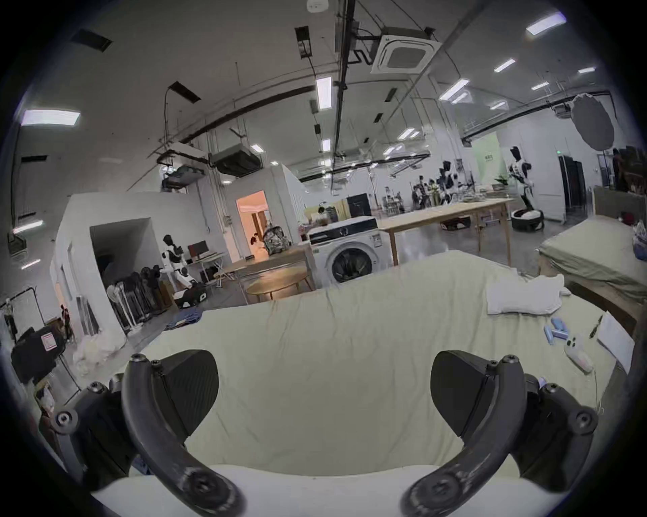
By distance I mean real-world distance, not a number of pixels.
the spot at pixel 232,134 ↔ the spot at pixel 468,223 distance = 875 cm
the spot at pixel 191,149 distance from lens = 331 cm
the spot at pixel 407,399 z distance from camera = 32 cm
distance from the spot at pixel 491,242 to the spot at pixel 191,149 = 634 cm
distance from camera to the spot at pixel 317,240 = 156 cm
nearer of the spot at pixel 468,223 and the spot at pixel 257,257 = The spot at pixel 257,257
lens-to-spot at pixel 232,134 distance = 630 cm
